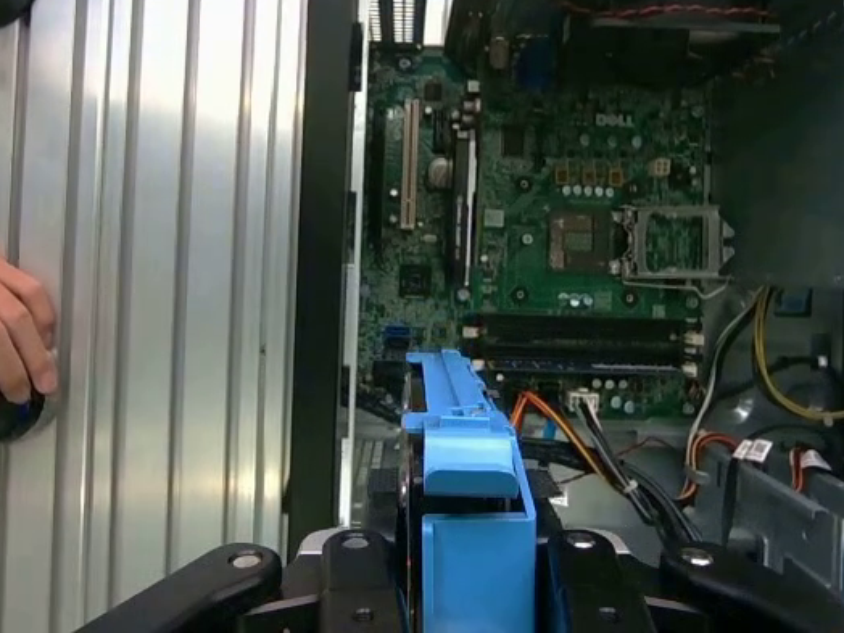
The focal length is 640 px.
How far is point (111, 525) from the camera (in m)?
0.446
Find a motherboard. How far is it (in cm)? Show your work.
Location: (532, 234)
Opposite edges: (530, 387), (541, 85)
Size in the image = √((541 − 530)² + (387 − 85)²) = 302 px
Physical size ≈ 20.4 cm
Depth = focal length × physical size ÷ size in the image = 640 × 20.4 ÷ 302 = 43.2 cm
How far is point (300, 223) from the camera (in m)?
0.275
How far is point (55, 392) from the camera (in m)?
0.441
